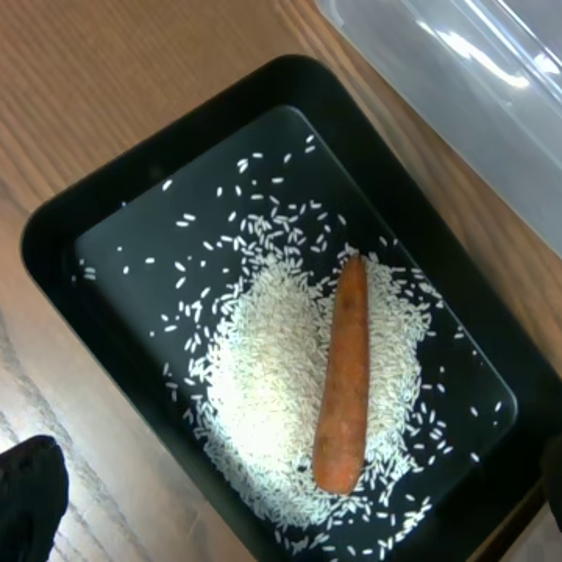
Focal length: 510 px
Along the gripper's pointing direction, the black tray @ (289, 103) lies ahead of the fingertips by 9.9 inches.
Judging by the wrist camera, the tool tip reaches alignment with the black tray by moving up.
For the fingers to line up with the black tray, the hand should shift 0.3 inches to the left.
